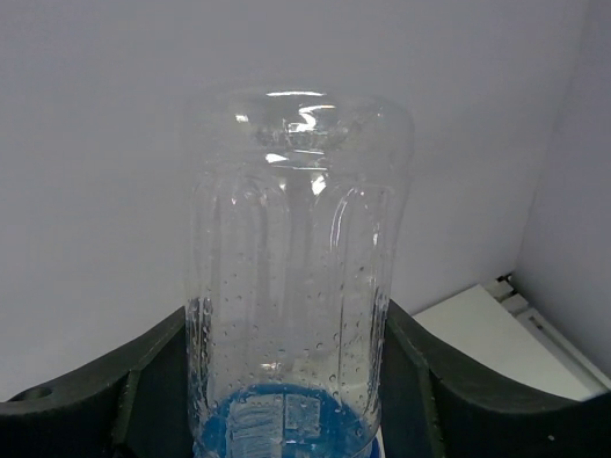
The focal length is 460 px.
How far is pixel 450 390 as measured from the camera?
0.237 feet

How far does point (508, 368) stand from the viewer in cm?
55.7

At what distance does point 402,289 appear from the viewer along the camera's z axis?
595 mm

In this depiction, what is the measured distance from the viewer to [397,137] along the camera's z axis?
0.442m

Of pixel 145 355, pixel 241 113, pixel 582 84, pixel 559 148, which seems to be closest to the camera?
pixel 145 355

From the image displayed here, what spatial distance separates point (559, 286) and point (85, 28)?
594 millimetres

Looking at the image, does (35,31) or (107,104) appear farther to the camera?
(107,104)

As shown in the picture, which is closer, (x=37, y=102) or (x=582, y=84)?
(x=37, y=102)

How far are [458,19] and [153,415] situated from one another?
41.1 cm

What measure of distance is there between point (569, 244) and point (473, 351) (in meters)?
0.176

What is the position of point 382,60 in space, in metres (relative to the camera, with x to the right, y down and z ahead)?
(0.065, -0.142, 0.392)

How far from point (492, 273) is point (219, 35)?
1.664ft

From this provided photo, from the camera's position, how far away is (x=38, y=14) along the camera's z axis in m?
0.281

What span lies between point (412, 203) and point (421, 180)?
0.095ft

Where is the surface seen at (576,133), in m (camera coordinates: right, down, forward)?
(0.288, -0.101, 0.486)

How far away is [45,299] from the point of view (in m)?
0.391

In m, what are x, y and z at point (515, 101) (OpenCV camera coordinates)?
(0.219, -0.133, 0.480)

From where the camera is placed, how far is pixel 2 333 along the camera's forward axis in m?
0.392

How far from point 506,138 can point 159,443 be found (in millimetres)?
507

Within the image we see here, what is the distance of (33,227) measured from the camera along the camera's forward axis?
1.150 ft

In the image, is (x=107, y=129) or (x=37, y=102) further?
(x=107, y=129)

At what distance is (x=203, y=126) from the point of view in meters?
0.361

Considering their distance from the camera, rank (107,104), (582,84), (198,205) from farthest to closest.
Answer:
(582,84) > (198,205) > (107,104)
